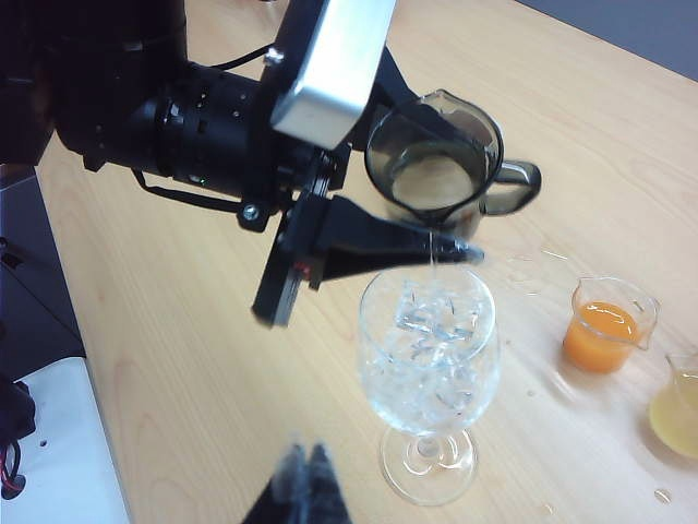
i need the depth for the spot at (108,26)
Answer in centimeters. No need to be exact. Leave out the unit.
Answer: 19
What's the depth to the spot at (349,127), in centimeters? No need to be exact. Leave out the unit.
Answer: 16
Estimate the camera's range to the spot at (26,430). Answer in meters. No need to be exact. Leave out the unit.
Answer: 0.44
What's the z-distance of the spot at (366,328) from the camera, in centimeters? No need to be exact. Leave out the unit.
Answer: 25
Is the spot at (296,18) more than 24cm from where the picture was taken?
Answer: no
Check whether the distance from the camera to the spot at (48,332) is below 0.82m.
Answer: yes
